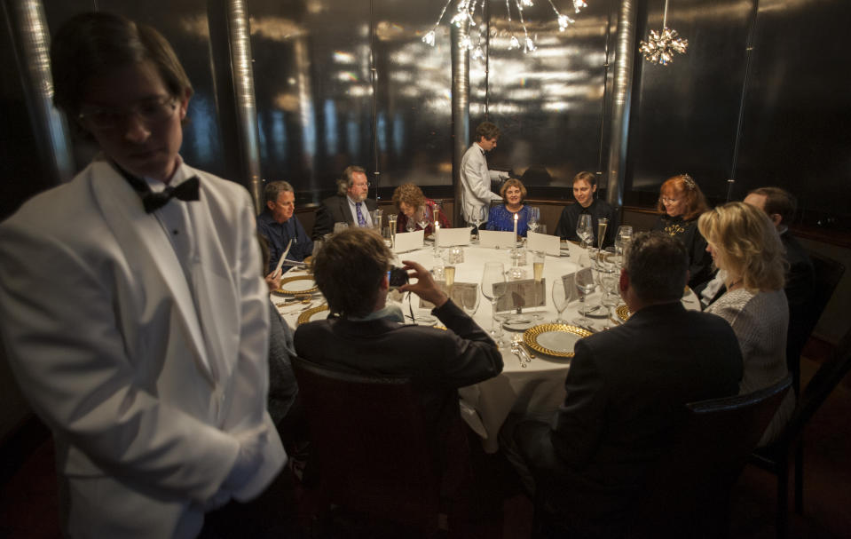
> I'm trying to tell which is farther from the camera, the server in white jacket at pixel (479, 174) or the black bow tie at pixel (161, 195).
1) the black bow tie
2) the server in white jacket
2
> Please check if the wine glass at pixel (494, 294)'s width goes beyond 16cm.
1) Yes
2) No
2
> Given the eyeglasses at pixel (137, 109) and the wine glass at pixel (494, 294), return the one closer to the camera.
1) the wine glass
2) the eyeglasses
2
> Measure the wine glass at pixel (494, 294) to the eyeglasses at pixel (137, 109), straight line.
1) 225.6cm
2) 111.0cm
2
